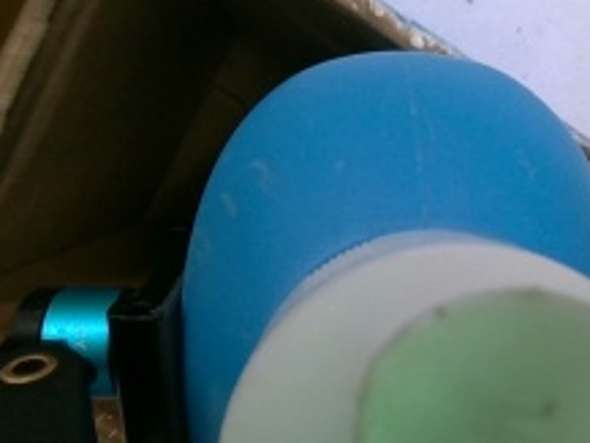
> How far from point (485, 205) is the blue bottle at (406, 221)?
11mm
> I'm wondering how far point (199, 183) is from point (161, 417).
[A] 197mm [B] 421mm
A
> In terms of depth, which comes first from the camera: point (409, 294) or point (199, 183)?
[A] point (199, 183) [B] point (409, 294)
B
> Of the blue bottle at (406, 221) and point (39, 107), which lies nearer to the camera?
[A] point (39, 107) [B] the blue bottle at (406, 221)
B
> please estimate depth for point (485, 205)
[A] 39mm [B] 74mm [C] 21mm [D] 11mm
B
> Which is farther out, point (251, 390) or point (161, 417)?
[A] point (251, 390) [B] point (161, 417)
B
